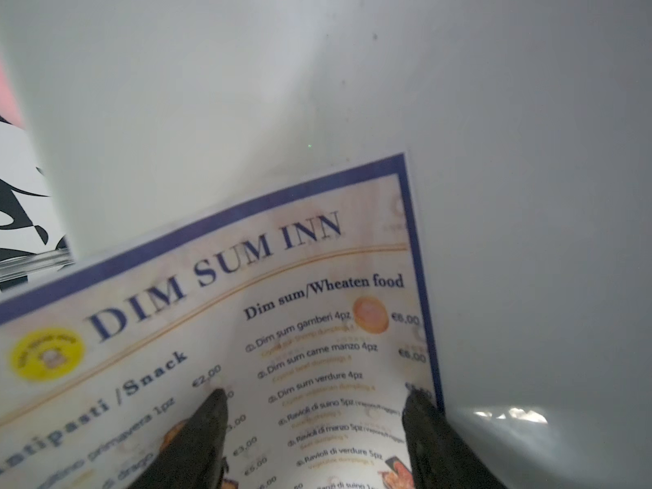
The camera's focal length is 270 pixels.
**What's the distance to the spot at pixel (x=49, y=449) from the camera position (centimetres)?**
7.0

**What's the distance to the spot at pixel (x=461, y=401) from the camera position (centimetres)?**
7.8

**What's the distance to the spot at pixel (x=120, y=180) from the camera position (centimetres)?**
6.7

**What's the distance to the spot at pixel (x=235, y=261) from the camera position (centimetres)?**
8.3

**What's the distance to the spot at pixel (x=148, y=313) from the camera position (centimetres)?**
7.7

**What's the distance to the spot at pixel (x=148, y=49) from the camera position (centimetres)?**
6.5

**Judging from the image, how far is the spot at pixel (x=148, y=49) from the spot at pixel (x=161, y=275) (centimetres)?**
5.3

